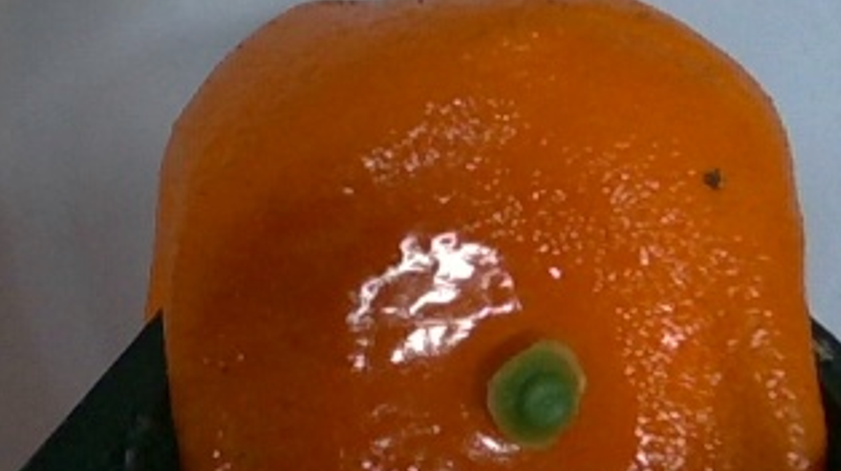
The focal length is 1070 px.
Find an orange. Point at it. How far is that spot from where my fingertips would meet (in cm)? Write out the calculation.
Where the fingertips would meet: at (481, 335), depth ≈ 10.2 cm
Orange: at (456, 204), depth ≈ 7.9 cm
Ahead = object depth − fingertip depth = 7.9 − 10.2 = -2.3 cm
Right of the fingertips ≈ -0.4 cm
Down from the fingertips ≈ -1.4 cm
Straight-line distance = √(ahead² + right² + down²) = √((-2.3)² + (-0.4)² + (-1.4)²) = 2.7 cm
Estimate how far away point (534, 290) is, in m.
0.08
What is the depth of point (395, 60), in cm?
8.3
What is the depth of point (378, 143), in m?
0.08
